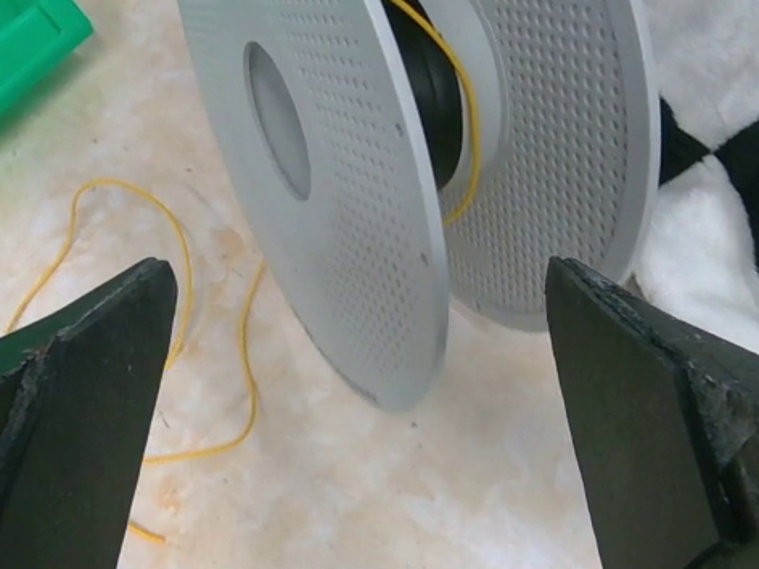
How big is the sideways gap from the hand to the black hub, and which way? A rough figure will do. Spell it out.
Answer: Two centimetres to the right.
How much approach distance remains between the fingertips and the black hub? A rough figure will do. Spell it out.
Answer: Seven centimetres.
